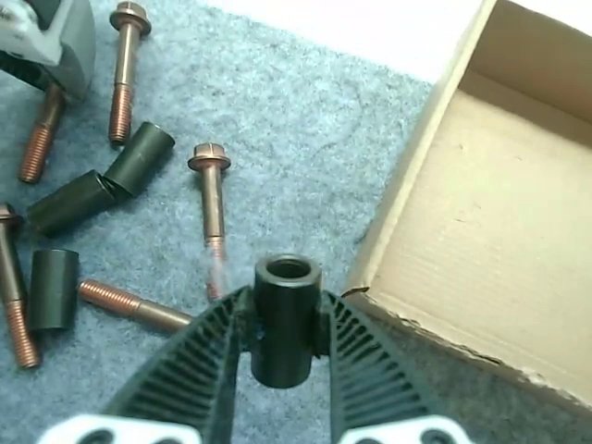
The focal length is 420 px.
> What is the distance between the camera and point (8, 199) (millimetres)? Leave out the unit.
199
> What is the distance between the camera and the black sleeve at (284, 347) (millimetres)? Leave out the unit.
111
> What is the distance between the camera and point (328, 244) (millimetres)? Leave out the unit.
205
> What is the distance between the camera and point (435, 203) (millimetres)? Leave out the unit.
213
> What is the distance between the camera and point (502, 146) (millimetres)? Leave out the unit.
225
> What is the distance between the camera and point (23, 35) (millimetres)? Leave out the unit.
151
